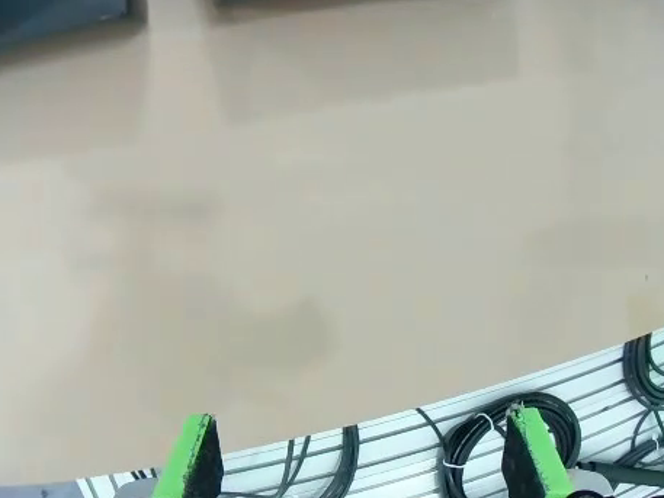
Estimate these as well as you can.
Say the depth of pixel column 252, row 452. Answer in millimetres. The depth is 510 millimetres.
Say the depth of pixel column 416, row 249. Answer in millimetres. It's about 366 millimetres away.
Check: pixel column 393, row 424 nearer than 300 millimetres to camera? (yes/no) no
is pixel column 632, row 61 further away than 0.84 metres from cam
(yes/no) no
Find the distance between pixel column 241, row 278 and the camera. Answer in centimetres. Approximately 35.2 centimetres.
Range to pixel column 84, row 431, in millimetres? The depth is 348 millimetres.
